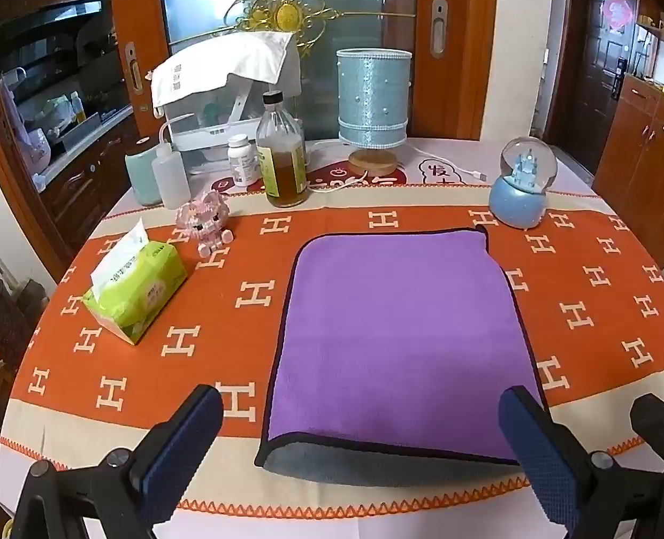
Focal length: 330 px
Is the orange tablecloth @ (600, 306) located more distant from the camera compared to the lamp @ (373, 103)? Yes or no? no
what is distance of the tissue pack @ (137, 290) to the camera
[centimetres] 36.4
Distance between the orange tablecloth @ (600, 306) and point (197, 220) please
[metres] 0.609
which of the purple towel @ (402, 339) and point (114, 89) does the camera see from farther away point (114, 89)
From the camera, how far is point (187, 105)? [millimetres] 618
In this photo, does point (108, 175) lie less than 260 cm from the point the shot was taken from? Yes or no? yes
